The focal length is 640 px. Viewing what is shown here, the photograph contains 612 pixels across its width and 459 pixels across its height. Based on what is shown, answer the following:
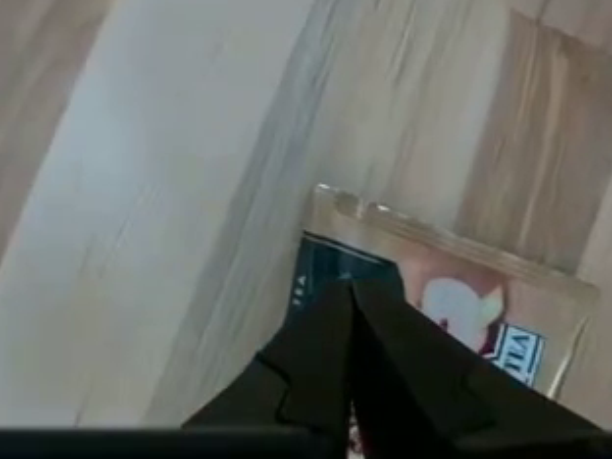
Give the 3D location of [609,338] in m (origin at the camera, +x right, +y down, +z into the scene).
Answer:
(0.077, 0.028, 0.164)

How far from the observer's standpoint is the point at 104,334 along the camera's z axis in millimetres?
147

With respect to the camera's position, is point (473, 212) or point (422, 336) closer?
point (422, 336)

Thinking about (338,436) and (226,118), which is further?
(226,118)

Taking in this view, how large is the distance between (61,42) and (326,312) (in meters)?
0.098

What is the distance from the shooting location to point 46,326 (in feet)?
0.477

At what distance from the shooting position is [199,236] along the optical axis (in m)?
0.150

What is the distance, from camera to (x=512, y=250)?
160mm

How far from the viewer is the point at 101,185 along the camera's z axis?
0.480 feet

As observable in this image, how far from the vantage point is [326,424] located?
0.200 ft

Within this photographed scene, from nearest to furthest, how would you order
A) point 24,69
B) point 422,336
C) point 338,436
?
point 338,436, point 422,336, point 24,69

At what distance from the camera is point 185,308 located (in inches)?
5.88

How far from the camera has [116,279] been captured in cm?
14.7

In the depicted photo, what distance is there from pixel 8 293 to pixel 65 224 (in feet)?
0.066

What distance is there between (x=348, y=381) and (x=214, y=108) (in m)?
0.091

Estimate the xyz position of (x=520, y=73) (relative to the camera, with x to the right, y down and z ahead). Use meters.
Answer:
(0.054, -0.039, 0.159)

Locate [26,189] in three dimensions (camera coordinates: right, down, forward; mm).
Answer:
(-64, -9, 144)

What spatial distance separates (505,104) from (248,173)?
2.63 inches

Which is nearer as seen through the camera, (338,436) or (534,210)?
(338,436)

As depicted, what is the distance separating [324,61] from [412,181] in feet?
0.119

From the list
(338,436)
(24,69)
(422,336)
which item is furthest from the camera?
(24,69)

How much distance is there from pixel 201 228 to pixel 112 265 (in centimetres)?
2.2

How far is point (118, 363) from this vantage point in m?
0.148
